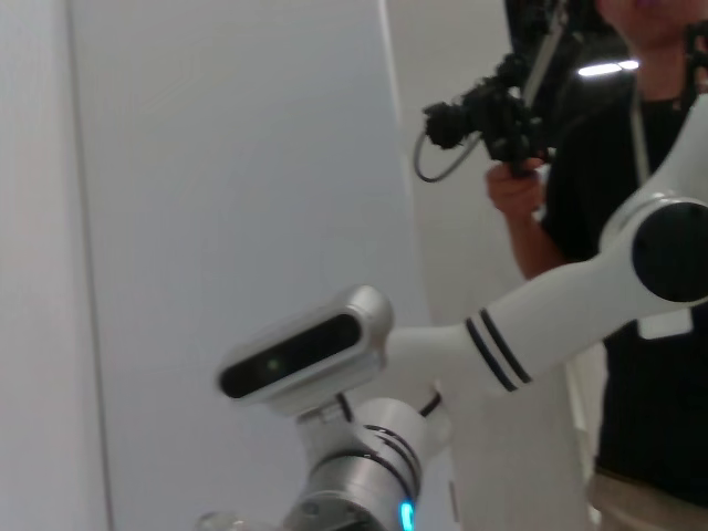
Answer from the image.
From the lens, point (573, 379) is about 175 cm away.
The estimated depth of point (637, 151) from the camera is 91 cm.
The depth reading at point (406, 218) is 77 cm.
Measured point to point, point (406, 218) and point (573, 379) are 116 cm apart.
